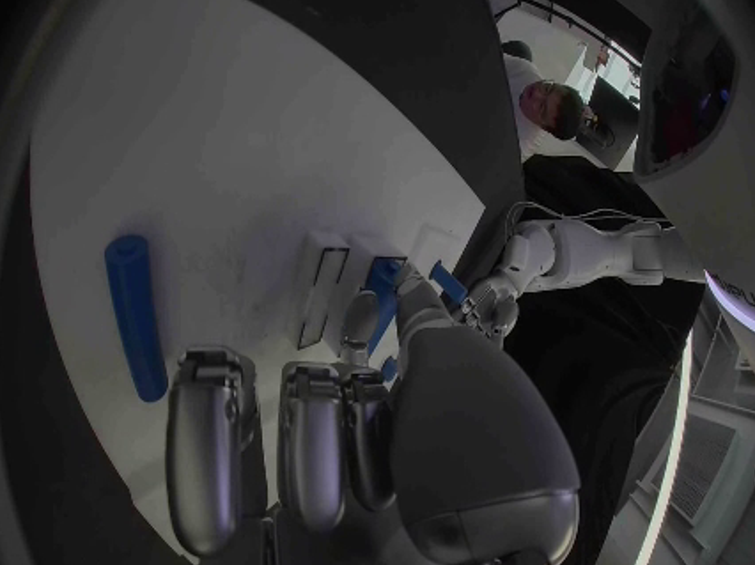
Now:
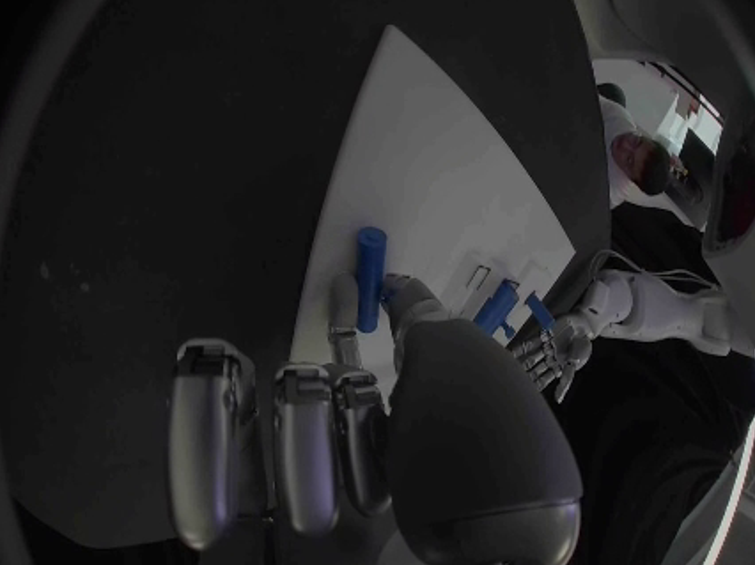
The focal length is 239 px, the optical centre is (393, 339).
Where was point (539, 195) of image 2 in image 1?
[416, 134]
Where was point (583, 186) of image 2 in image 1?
[484, 125]
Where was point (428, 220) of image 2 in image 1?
[209, 206]
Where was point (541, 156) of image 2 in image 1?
[408, 76]
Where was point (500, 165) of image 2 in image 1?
[329, 89]
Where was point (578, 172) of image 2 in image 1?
[473, 105]
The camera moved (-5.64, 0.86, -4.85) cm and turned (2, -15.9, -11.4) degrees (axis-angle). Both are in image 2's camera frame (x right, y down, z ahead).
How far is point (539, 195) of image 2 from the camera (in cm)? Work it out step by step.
Match in image 1: (416, 134)
Lens distortion: too large to triangulate
Depth ~ 16.9 cm
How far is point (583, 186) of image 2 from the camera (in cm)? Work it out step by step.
Match in image 1: (484, 125)
Lens distortion: too large to triangulate
Depth ~ 20.4 cm
